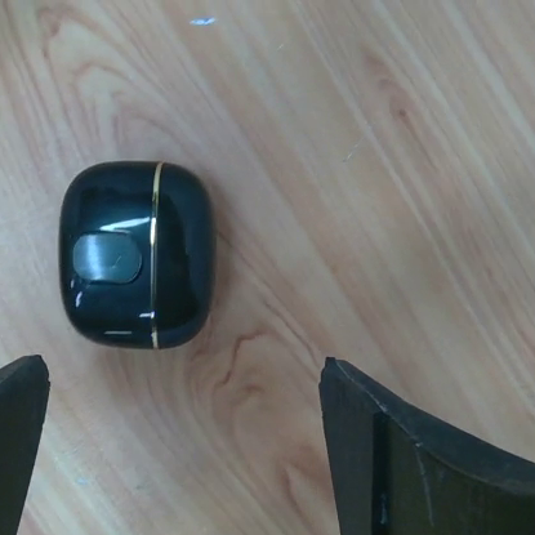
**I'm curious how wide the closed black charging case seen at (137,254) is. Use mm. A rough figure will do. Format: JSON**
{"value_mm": 43}

